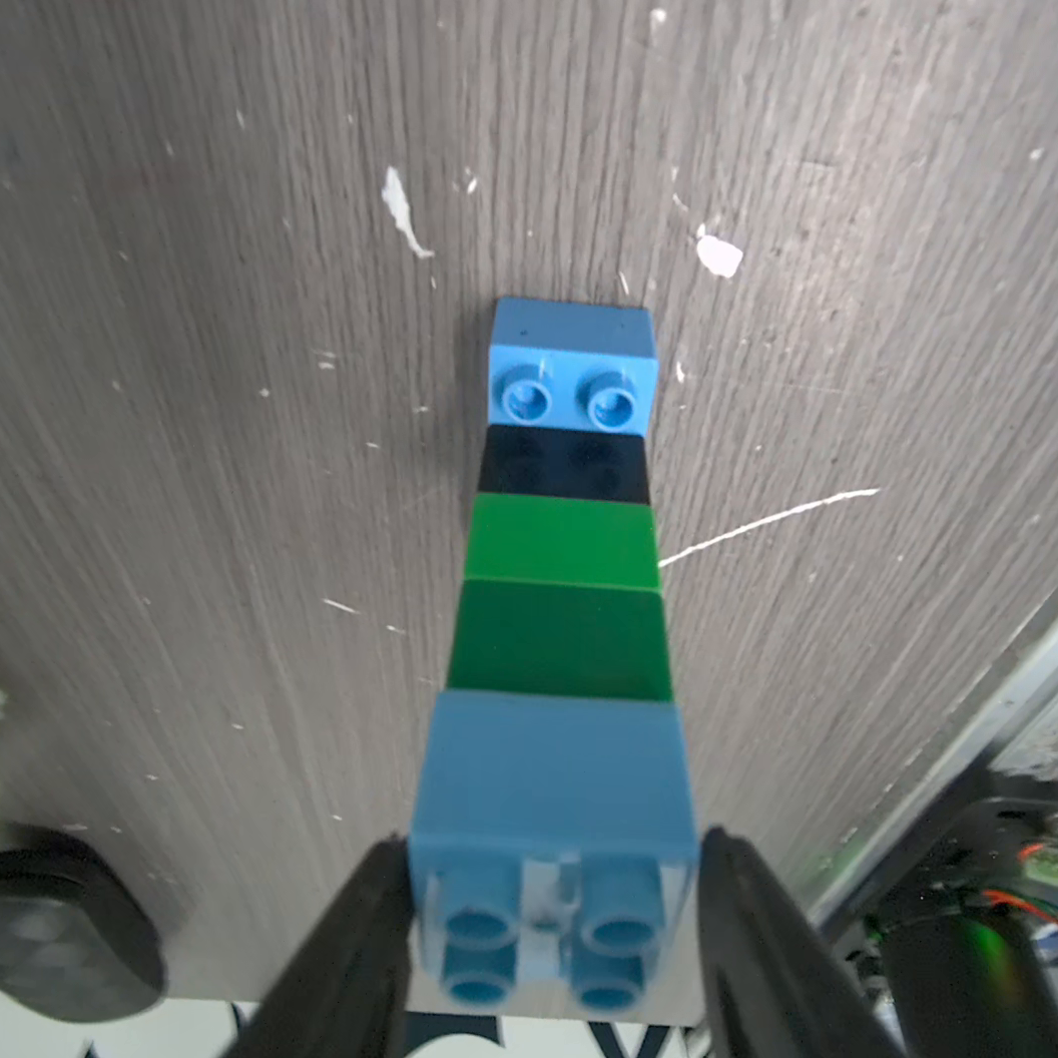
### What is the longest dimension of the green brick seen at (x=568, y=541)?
3.1 cm

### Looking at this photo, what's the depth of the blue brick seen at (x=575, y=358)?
12.3 cm

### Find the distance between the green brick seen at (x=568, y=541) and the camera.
11.2 cm

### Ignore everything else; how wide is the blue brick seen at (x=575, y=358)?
3.1 cm

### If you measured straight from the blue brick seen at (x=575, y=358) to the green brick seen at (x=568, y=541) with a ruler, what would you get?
3.3 cm

